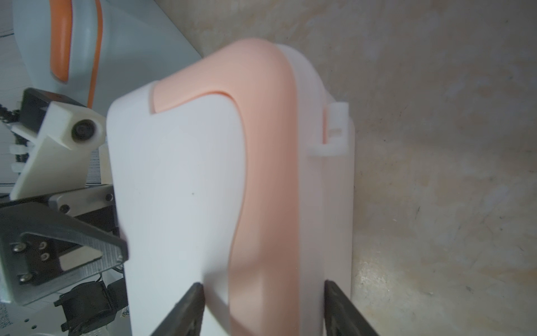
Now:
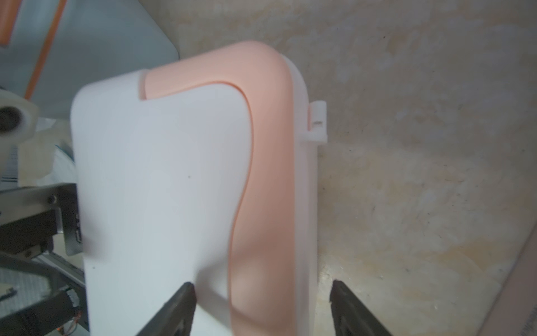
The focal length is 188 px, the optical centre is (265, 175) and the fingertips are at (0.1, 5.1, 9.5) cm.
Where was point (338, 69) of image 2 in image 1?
[365, 44]
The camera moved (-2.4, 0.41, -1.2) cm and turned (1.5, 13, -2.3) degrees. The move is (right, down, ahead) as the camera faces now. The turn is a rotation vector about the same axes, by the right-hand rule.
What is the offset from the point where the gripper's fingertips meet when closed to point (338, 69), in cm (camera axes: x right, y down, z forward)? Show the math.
In image 1: (365, 44)
Lens distortion: small
Corrected for the turn = (365, 44) rotated by (-1.5, -13, 2.3) degrees = (319, 65)
Shift in x = 319 − 338 = -19 px
Pixels from centre = 319 − 265 = 54 px
Depth = (focal length × move right − pixels from centre × move ahead) / shift = (188 × (-2.4) − 54 × (-1.2)) / (-19) = (-451.2 − (-64.8)) / (-19) = -386.4 / (-19) = 20.3 cm
Right of the camera ≈ 7.9 cm
Down from the camera ≈ -10.8 cm
Offset = (right, down, depth) − fingertips = (7.9, -10.8, 20.3) − (0.1, 5.1, 9.5) = (7.8, -15.9, 10.8) cm
Between the fingers? no
